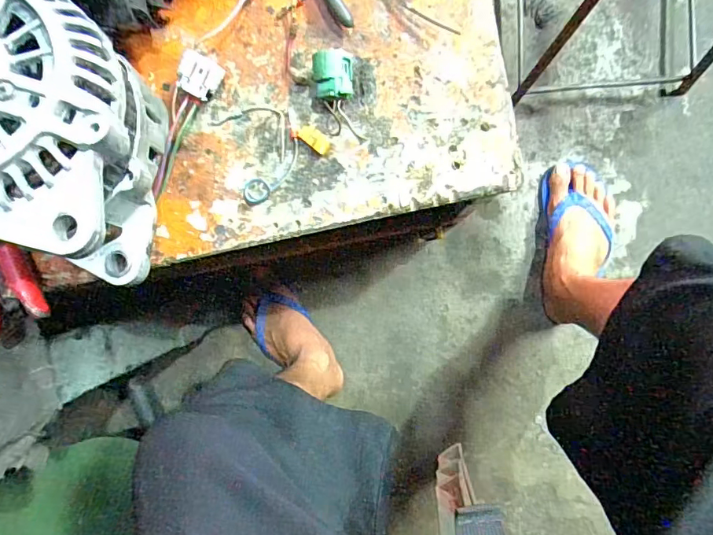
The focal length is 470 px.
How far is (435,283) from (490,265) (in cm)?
9.5

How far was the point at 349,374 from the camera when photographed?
83.7 cm

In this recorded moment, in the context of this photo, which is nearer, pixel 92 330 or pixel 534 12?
pixel 92 330

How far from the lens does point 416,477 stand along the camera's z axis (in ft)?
2.726

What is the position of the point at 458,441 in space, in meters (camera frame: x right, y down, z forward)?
(0.178, 0.303, 0.825)

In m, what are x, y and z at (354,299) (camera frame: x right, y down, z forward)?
(-0.004, 0.056, 0.832)

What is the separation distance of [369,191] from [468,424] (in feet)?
2.024

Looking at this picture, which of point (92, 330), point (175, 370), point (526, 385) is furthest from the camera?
point (175, 370)

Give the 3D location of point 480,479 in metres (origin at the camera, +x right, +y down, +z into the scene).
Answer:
(0.217, 0.370, 0.828)

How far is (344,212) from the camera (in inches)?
13.12

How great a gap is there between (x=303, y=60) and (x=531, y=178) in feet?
1.820

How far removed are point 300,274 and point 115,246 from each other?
1.682ft

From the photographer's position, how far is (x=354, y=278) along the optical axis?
82.8 centimetres

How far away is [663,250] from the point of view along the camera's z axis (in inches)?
17.34

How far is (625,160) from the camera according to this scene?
0.762 metres

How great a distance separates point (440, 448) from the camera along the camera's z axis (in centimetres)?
82.7

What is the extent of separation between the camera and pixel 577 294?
66.0 centimetres

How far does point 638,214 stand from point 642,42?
0.893ft

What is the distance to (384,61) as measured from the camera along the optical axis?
1.066ft

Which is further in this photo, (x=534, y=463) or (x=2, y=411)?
(x=534, y=463)

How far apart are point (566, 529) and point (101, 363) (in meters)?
0.770

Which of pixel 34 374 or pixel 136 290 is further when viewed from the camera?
pixel 136 290

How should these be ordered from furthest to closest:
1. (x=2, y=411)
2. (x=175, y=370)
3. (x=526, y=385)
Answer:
(x=175, y=370), (x=526, y=385), (x=2, y=411)
